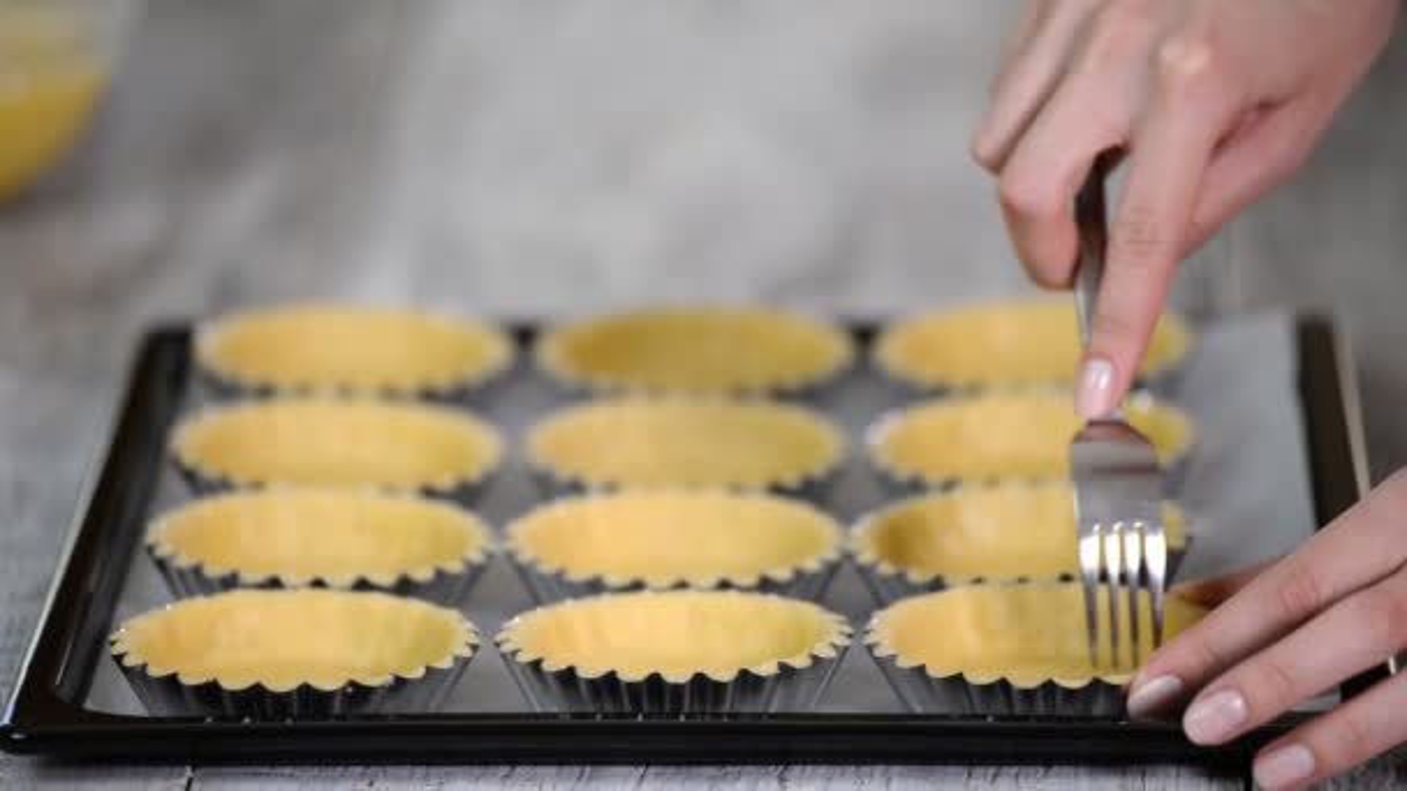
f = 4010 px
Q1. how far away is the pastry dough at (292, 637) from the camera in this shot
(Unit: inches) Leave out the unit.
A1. 44.2

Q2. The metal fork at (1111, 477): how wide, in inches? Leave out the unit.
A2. 0.9

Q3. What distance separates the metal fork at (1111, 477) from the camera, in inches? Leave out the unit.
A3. 42.5

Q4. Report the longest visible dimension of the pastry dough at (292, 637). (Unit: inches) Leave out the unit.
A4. 4.0

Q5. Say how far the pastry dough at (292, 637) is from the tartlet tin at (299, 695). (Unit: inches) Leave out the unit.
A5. 3.1

